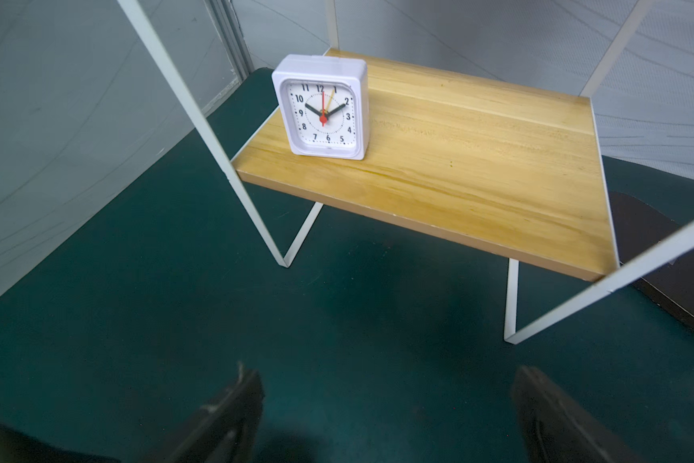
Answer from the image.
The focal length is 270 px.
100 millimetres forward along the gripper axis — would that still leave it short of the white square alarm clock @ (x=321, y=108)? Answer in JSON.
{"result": true}
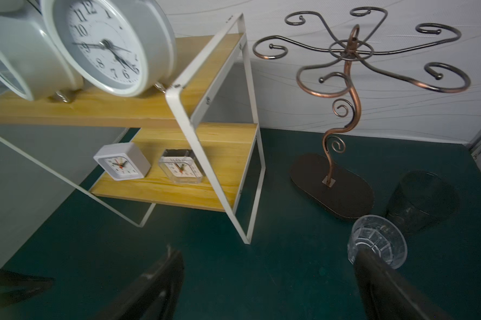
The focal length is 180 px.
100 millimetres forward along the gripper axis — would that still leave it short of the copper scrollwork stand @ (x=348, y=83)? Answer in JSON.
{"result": true}
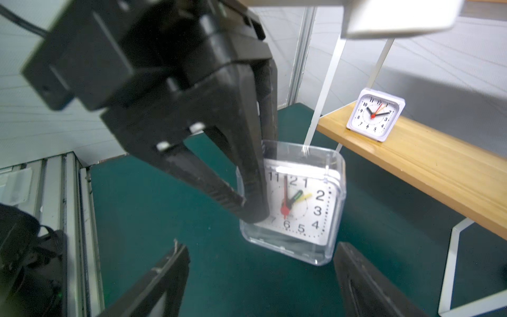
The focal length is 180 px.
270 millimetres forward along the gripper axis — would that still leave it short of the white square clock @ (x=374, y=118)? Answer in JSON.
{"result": false}
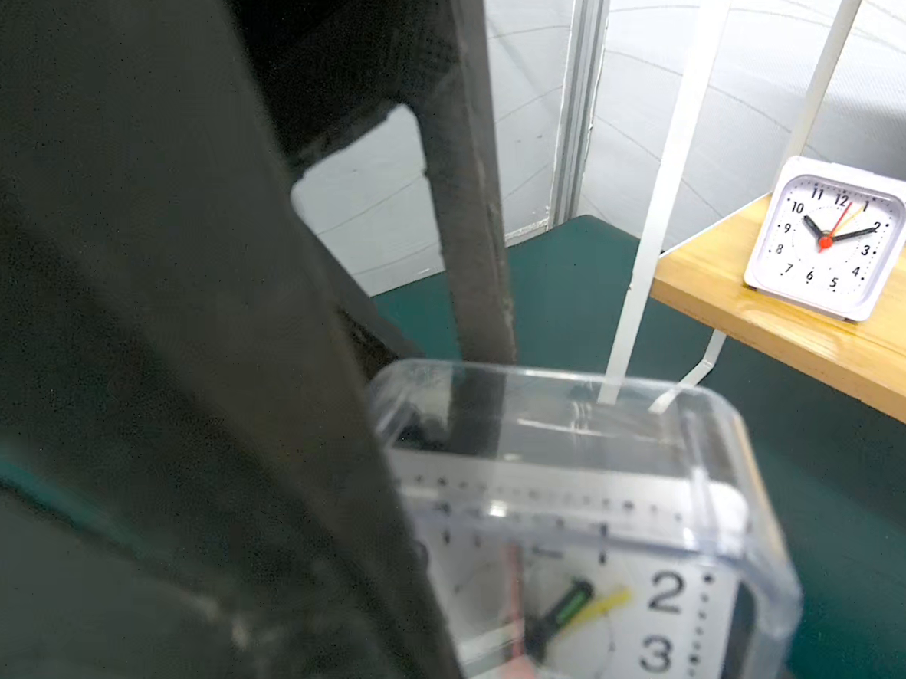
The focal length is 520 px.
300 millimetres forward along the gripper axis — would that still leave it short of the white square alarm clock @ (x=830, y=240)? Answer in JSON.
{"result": false}
